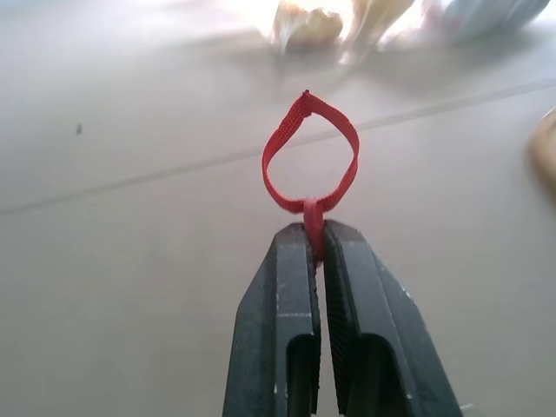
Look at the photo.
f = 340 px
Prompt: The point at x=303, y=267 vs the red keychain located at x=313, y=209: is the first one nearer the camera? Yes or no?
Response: Yes.

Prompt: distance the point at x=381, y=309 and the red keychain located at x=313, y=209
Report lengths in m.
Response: Just about 0.040 m.

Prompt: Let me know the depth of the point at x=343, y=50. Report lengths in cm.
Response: Its depth is about 31.7 cm.

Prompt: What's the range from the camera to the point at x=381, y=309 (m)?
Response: The depth is 0.063 m.

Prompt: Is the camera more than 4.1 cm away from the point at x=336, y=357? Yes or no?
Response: Yes.

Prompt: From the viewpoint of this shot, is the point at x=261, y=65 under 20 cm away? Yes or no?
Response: No.

